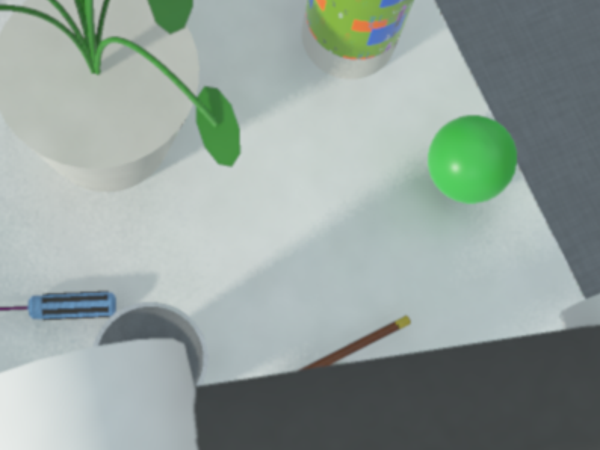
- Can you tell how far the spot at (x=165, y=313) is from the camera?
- Measured from the camera, the spot at (x=165, y=313) is 83.9 cm away.
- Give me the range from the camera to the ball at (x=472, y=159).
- The picture puts the ball at (x=472, y=159) at a depth of 91.8 cm.
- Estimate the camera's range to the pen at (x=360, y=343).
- The estimated depth of the pen at (x=360, y=343) from the camera is 93.3 cm.
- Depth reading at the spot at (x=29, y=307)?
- In this image, the depth of the spot at (x=29, y=307) is roughly 91.1 cm.
